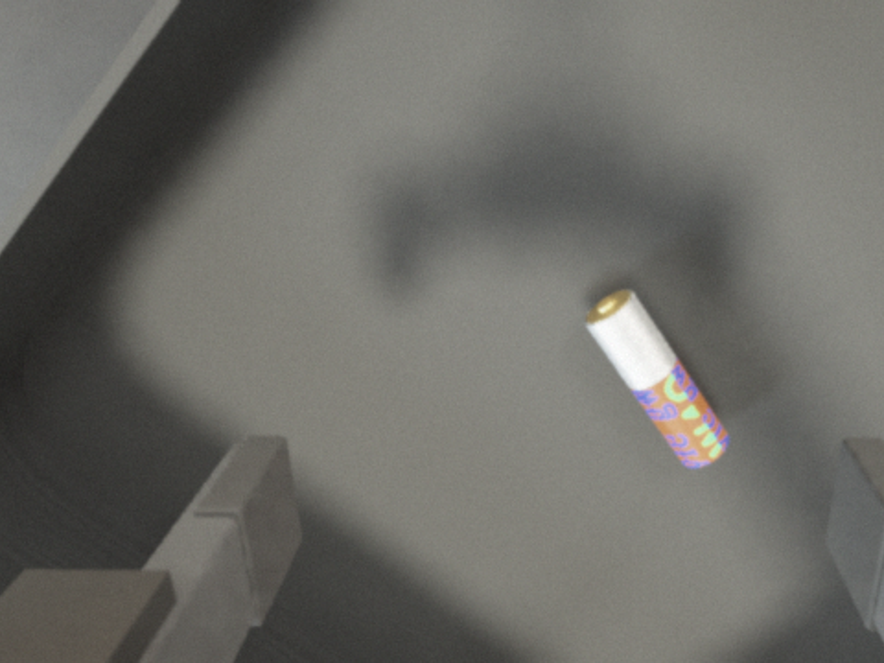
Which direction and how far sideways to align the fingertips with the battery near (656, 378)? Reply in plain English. Roughly 0.9 inches to the right for the battery near (656, 378).
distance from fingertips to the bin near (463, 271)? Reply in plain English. Around 2.8 inches, I'd say.
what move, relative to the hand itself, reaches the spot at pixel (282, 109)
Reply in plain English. It needs 2.6 inches to the left, 2.5 inches up and 2.5 inches forward.
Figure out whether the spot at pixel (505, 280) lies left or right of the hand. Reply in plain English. The answer is left.
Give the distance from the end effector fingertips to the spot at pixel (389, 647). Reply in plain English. It measures 5.4 inches.
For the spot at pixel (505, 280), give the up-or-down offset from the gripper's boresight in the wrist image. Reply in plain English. Nudge it 0.8 inches up.
